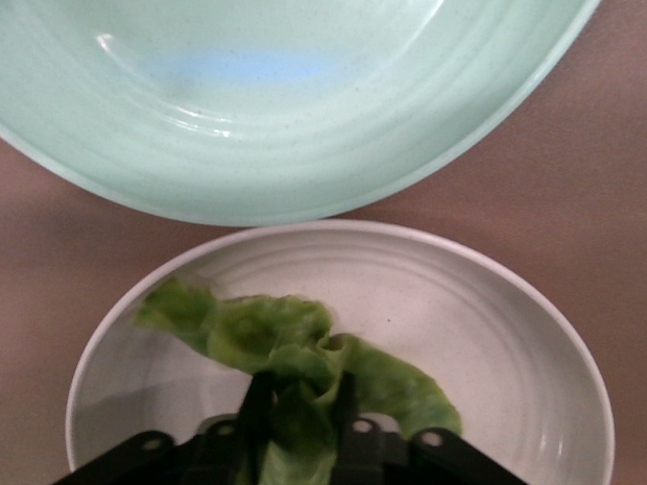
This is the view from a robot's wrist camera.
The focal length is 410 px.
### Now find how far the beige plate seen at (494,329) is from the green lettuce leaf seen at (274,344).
3.1 inches

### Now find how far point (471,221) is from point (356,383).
2.8 inches

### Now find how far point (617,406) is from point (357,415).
4.3 inches

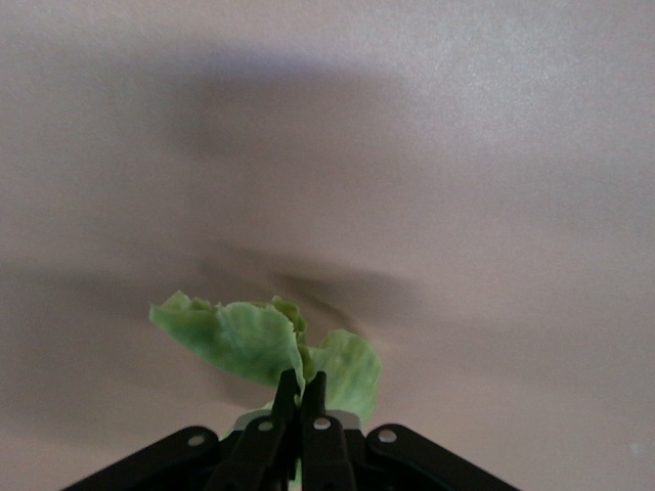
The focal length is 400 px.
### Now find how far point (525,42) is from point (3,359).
12.6 inches

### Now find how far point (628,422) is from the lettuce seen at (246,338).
8.9 inches

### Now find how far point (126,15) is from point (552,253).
8.5 inches

